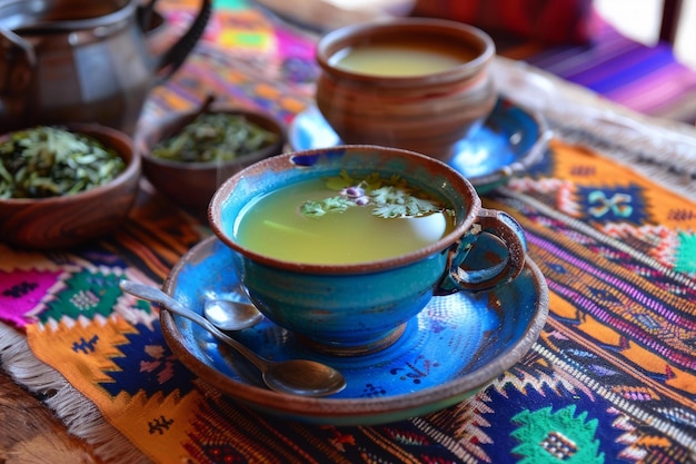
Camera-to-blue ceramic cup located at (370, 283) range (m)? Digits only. 0.441
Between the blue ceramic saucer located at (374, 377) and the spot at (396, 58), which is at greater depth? spot at (396, 58)
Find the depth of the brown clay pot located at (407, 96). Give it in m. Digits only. 0.591
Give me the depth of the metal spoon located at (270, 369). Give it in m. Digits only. 0.462
